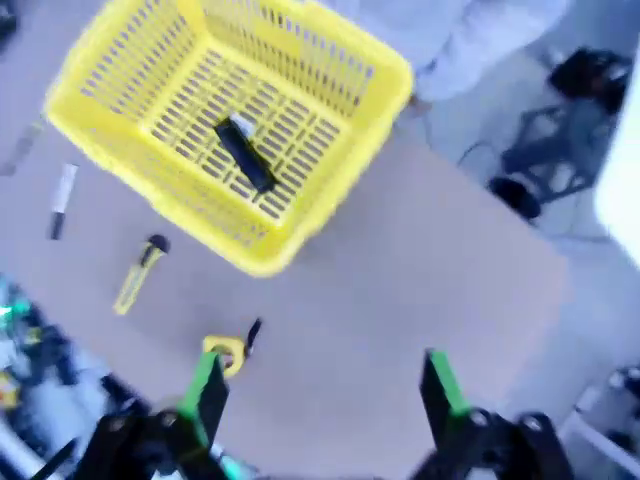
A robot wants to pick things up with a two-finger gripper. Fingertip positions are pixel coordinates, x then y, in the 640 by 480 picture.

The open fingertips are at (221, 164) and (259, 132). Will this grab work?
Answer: Yes

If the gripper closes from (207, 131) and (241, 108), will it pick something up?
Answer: No

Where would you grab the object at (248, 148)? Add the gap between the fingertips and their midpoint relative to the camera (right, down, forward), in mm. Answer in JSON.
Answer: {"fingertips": [[232, 168], [261, 146]], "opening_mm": 51, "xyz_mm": [-102, -127, 487]}

